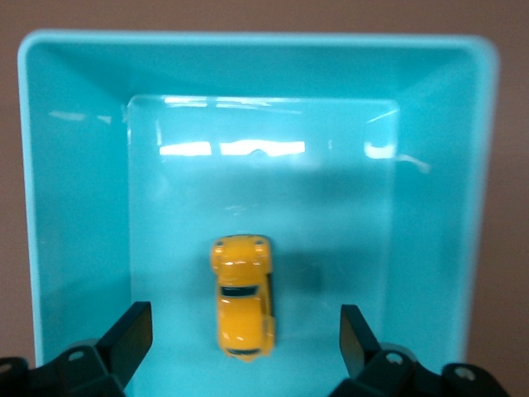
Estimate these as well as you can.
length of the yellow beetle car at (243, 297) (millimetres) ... 102
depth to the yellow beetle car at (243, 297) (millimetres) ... 246
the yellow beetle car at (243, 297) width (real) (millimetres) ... 43
